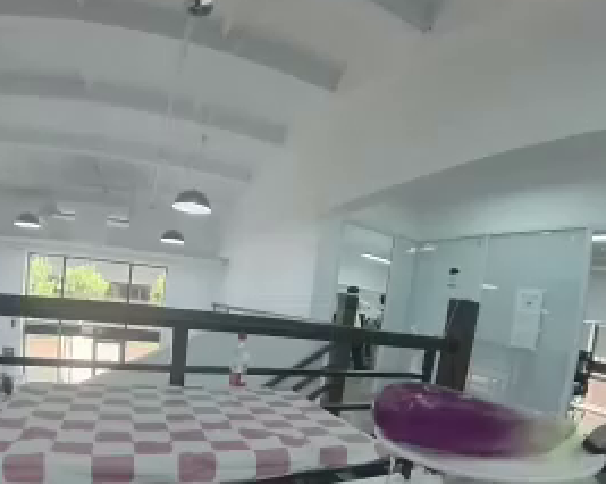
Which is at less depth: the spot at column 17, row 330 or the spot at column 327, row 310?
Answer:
The spot at column 327, row 310
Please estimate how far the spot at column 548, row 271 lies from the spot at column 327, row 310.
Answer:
2.74 metres
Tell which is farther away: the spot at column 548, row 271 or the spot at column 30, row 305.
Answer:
The spot at column 548, row 271
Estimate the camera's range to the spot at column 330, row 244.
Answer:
4.67 metres
